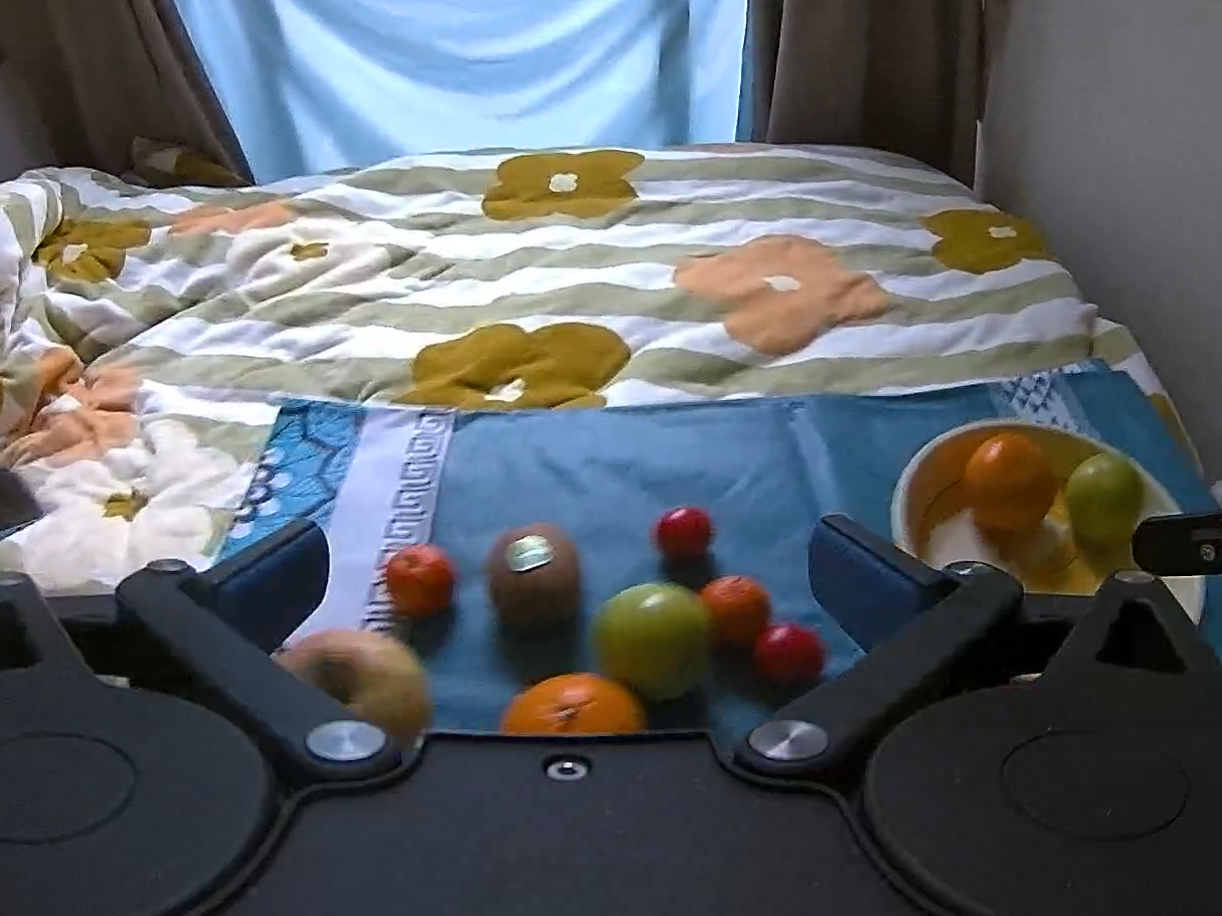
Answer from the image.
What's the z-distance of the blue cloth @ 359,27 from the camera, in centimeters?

The blue cloth @ 359,27 has a depth from the camera of 153.4 cm.

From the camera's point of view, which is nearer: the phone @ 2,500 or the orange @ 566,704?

In the depth comparison of the phone @ 2,500 and the orange @ 566,704, the closer one is the orange.

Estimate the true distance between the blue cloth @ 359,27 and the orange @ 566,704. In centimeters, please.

From the blue cloth @ 359,27 to the orange @ 566,704 it is 160.0 cm.

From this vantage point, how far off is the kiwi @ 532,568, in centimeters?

Seen from the camera, the kiwi @ 532,568 lies at a depth of 35.7 cm.

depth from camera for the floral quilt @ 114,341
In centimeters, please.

The range from the camera to the floral quilt @ 114,341 is 98.0 cm.

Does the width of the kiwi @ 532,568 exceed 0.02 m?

yes

